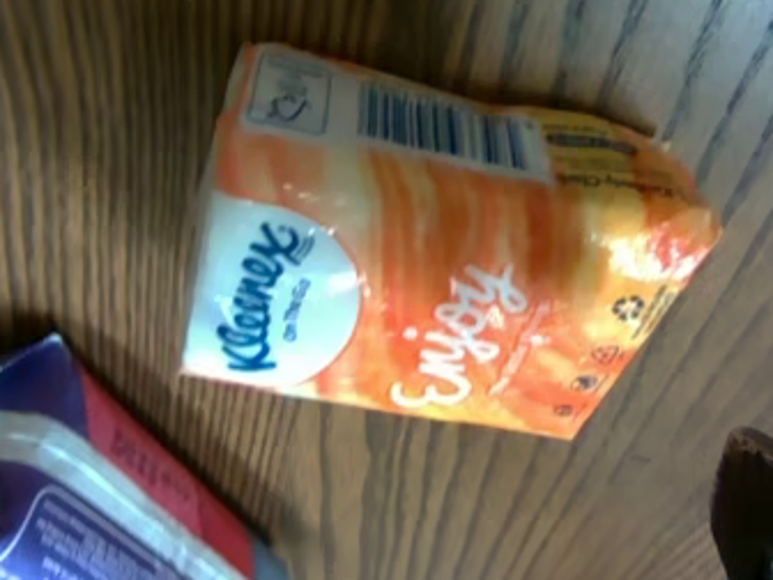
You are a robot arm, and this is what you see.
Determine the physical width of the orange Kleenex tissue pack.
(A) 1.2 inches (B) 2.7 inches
(B) 2.7 inches

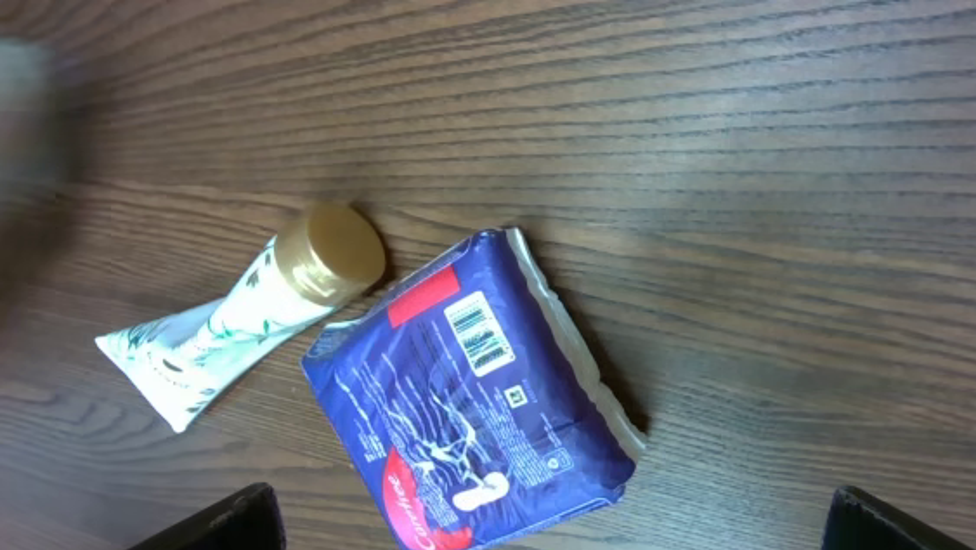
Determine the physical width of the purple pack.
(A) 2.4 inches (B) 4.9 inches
(B) 4.9 inches

